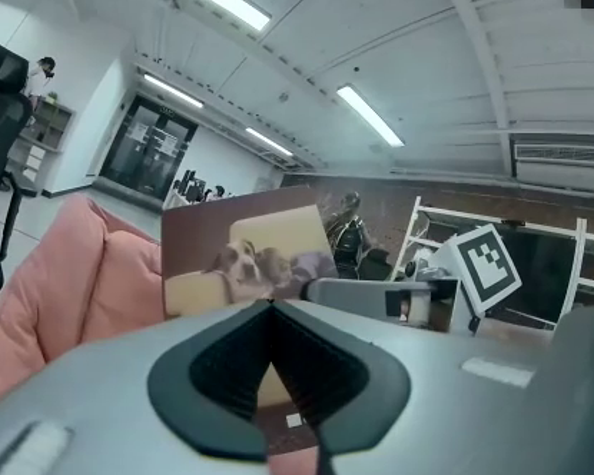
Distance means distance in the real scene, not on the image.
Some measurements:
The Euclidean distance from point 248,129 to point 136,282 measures 12.9 feet.
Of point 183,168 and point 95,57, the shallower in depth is point 95,57.
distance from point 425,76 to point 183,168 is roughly 14.5 feet
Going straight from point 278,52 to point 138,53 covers 8.4 feet.
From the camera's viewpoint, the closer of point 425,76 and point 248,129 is point 425,76.
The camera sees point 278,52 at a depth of 6.1 feet.
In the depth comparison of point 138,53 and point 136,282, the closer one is point 136,282.
